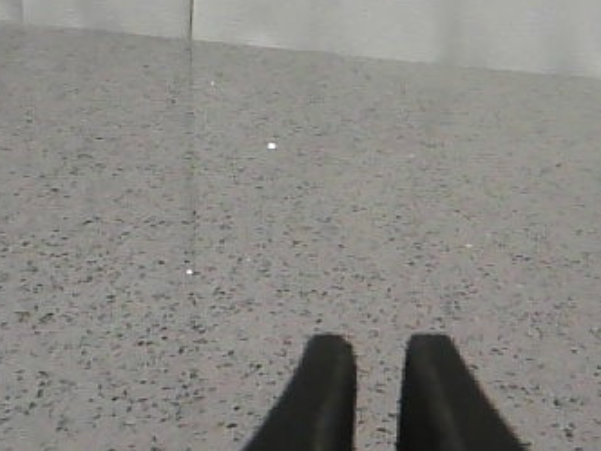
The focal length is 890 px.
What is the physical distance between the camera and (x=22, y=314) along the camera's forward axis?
0.308 m

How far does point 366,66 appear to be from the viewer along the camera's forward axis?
1.948 feet

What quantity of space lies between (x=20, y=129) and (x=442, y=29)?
295 mm

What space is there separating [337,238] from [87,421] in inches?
5.42

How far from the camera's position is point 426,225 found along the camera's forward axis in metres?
0.381

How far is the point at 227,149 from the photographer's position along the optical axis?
447mm

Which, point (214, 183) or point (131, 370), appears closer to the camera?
point (131, 370)

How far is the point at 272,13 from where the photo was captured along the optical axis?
0.608 meters

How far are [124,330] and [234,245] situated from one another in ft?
0.225

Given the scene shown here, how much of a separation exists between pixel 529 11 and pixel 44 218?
37.2 centimetres

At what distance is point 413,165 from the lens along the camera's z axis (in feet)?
1.445

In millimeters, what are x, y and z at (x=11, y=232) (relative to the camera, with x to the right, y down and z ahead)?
(-111, 2, 359)

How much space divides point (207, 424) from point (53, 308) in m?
0.081

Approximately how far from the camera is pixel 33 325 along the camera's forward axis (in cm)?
30.3

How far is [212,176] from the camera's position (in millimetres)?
417

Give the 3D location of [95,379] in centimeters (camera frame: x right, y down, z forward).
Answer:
(-6.0, 4.5, 27.8)

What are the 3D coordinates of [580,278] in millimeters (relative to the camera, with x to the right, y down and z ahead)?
(110, 21, 347)

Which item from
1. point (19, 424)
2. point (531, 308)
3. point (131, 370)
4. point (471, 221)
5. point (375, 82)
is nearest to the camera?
point (19, 424)

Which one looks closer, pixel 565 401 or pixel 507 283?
pixel 565 401

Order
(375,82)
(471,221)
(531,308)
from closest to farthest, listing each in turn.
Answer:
(531,308) < (471,221) < (375,82)

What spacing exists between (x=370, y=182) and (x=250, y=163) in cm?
5.9

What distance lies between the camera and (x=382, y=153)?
45.5cm
